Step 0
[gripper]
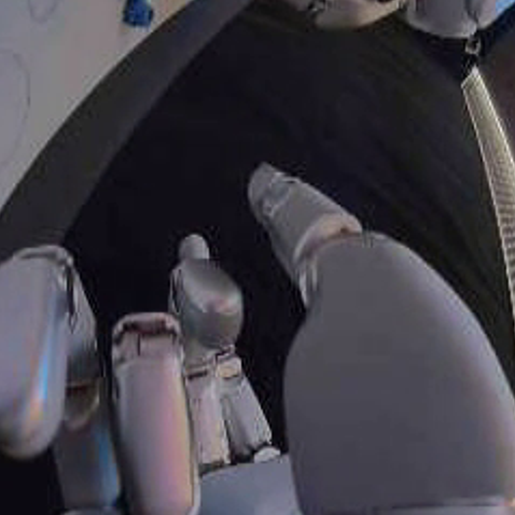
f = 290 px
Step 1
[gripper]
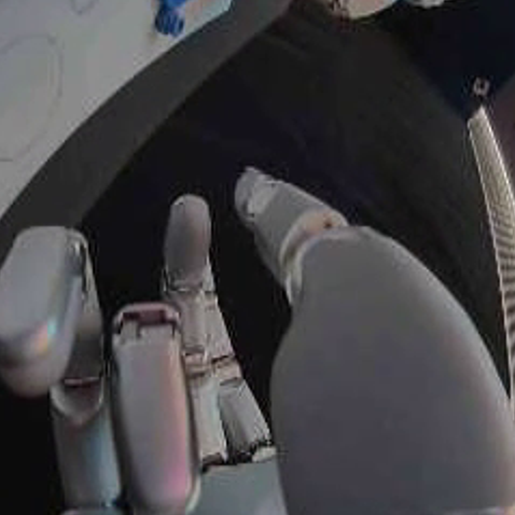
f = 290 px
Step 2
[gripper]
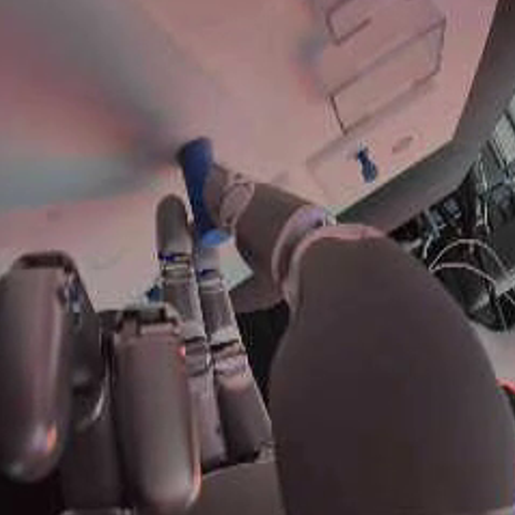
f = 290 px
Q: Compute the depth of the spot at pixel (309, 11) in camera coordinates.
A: 0.11 m
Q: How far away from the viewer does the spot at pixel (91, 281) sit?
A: 0.21 m
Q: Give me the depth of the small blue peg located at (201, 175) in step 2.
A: 0.13 m
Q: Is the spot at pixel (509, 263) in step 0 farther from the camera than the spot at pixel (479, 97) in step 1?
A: No
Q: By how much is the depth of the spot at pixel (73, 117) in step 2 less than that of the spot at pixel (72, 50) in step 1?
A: 0.05 m
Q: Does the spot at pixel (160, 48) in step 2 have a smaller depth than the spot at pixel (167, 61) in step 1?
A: Yes
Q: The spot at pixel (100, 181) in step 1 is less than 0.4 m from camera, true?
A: Yes
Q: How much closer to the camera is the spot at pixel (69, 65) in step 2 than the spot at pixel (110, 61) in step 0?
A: 0.14 m
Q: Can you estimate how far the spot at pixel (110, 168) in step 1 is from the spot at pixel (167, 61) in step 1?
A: 0.11 m
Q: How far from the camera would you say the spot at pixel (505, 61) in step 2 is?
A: 0.19 m
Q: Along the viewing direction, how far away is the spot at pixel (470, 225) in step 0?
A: 1.35 m
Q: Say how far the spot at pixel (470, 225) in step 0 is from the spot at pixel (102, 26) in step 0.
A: 1.75 m
